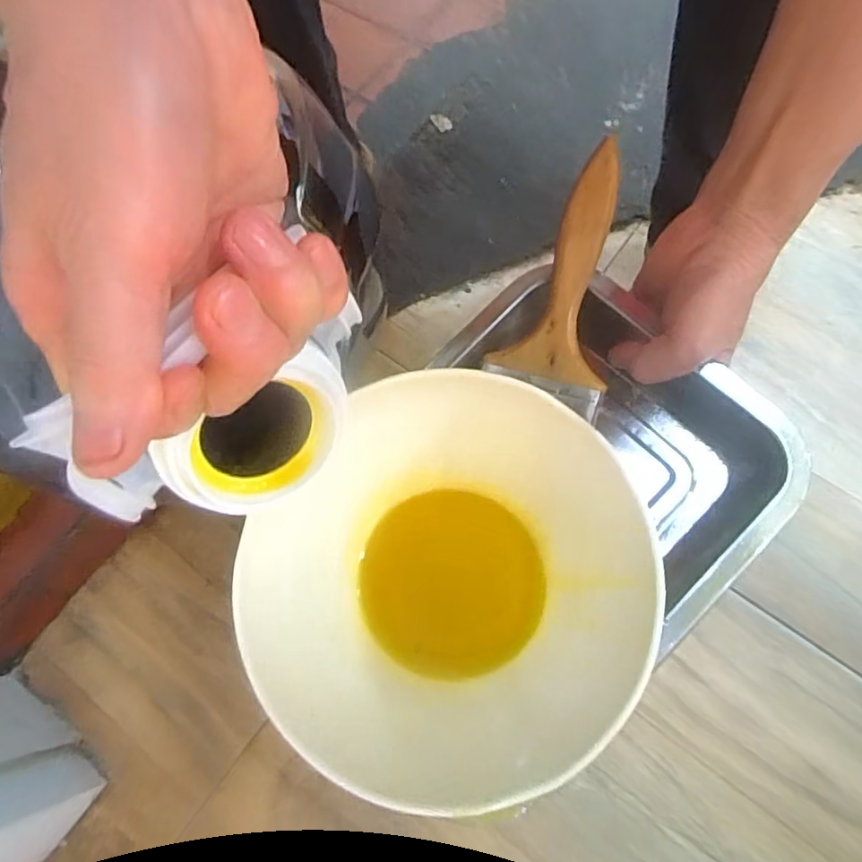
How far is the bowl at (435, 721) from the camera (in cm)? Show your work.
Edge pixels: (446, 369), (446, 818)
Physical size ≈ 21.8 cm
Apparent size = 818 - 369 = 449 px
Focal length ≈ 600 px
Depth = focal length × physical size / apparent size = 600 × 21.8 / 449 = 29.1 cm
